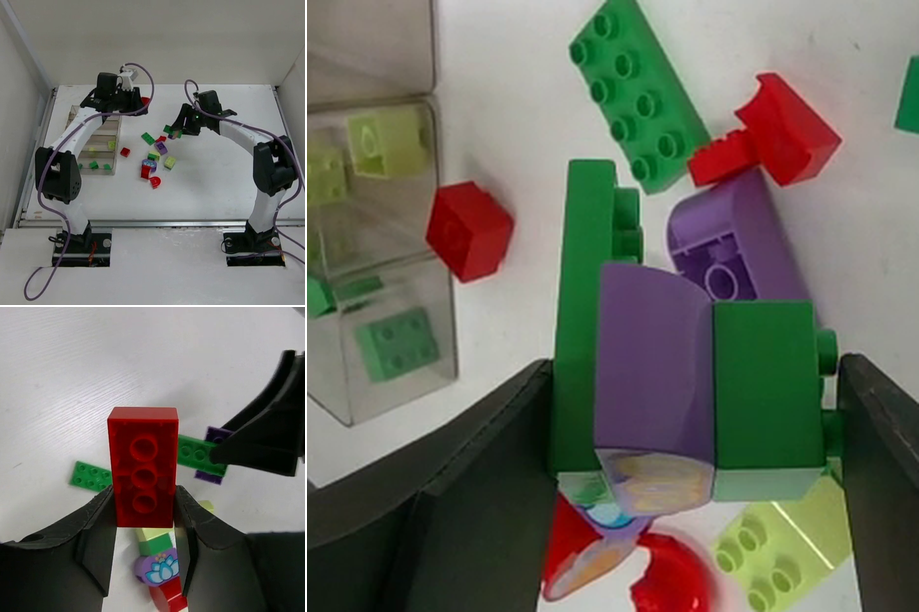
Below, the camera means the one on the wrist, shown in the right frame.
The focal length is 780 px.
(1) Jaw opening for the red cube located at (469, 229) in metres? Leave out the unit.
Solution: 0.040
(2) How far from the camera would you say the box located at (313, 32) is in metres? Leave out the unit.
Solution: 0.305
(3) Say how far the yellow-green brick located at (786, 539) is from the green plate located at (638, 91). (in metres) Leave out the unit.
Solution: 0.155
